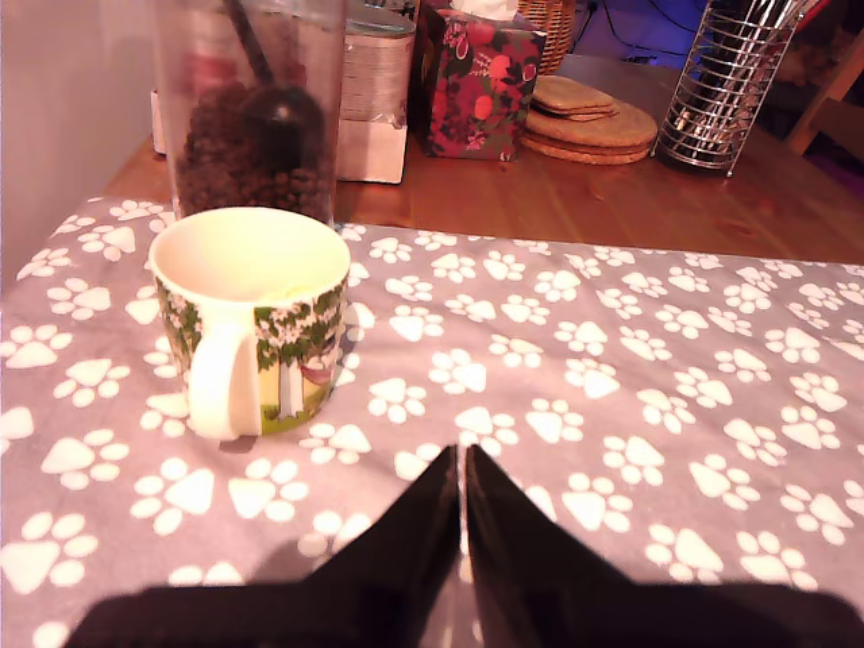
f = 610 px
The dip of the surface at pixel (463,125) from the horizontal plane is 87°.
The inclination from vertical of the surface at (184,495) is 90°.
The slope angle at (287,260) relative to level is 86°.
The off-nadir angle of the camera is 54°.
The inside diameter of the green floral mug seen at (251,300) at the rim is 8 centimeters.
